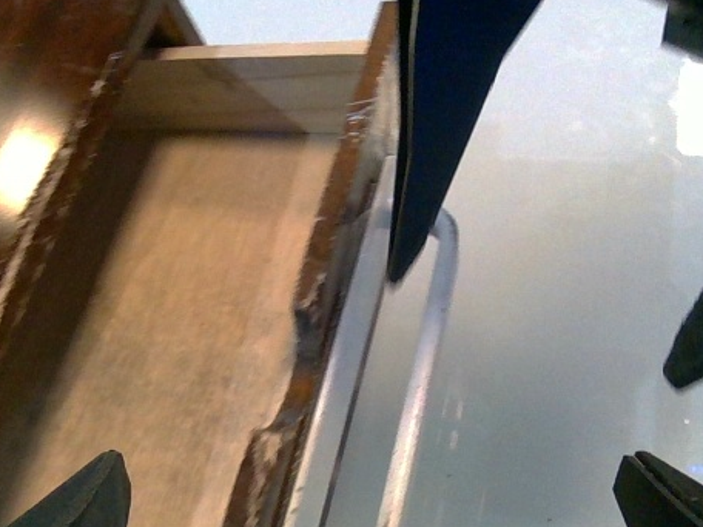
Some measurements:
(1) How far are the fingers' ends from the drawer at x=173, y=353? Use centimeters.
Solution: roughly 17.6 cm
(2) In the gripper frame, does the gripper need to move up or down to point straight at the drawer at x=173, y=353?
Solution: down
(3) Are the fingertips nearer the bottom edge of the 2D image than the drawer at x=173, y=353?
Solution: yes
